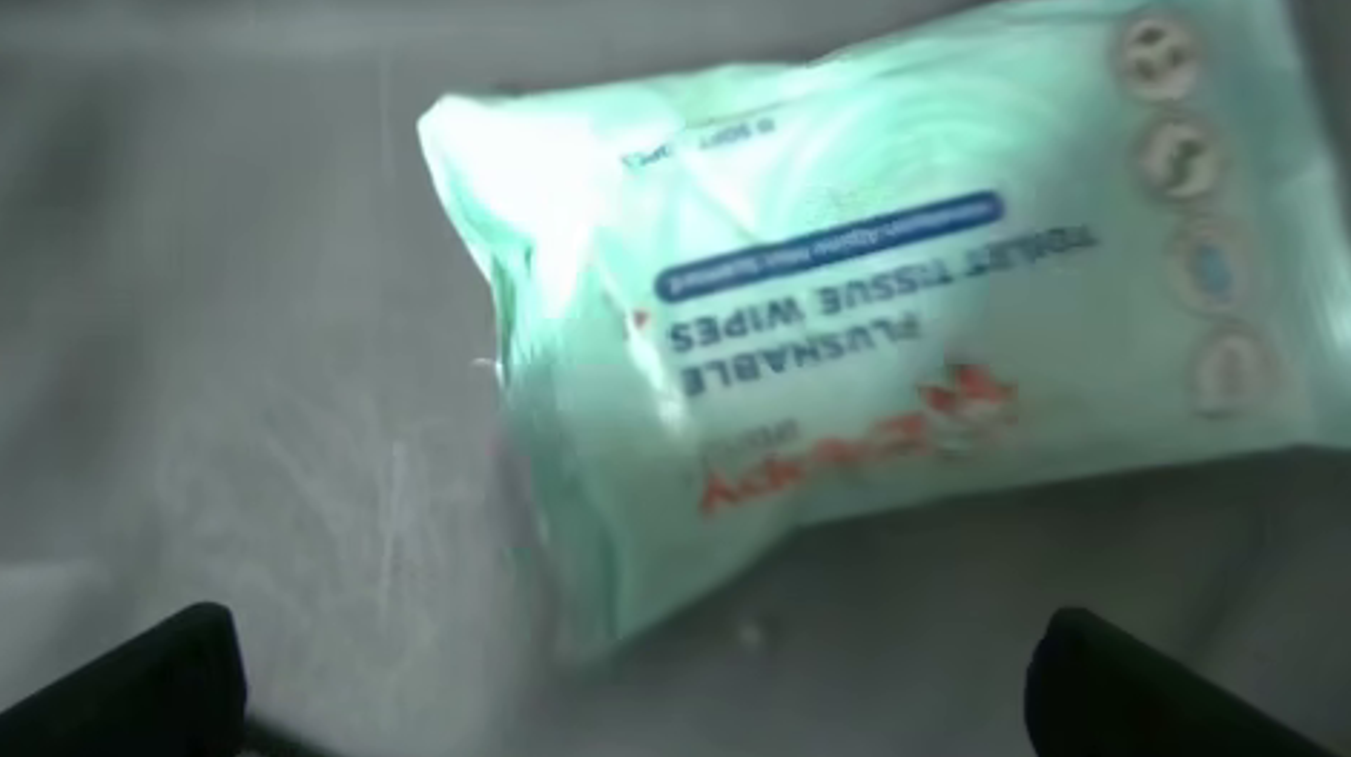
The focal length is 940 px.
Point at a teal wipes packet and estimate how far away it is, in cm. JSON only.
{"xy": [930, 268], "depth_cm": 12.6}
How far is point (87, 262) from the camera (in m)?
0.145
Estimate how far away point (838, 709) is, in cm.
15.0
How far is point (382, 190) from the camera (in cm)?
14.6
